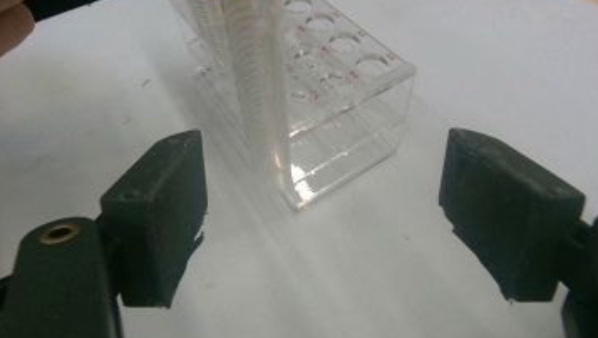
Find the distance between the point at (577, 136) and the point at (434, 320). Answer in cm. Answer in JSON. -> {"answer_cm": 16.1}
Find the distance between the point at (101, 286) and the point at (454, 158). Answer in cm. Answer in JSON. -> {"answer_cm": 8.2}
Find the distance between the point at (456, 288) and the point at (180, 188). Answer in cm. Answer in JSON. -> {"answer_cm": 16.4}
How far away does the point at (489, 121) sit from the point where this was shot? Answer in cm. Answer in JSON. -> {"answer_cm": 25.1}
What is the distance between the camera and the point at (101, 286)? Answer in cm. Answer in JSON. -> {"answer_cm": 5.6}
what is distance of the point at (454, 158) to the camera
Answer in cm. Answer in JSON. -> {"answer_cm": 9.3}
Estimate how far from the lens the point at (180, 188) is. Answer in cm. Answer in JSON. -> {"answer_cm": 8.3}
